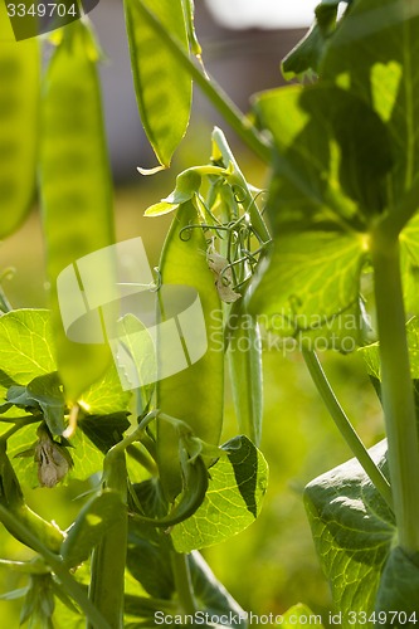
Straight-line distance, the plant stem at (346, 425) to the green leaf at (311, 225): 76 mm.
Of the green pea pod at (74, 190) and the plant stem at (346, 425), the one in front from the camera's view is the green pea pod.
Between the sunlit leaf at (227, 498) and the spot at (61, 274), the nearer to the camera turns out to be the spot at (61, 274).
